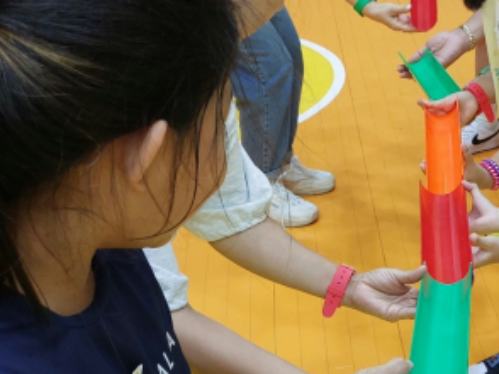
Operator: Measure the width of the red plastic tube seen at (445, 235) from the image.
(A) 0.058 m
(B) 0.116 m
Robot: A
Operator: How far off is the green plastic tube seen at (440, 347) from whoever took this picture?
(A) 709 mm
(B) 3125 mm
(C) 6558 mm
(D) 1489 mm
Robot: D
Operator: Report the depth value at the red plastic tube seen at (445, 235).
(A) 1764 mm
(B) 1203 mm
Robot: A
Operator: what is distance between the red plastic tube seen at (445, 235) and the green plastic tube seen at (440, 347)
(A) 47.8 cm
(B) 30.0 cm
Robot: B
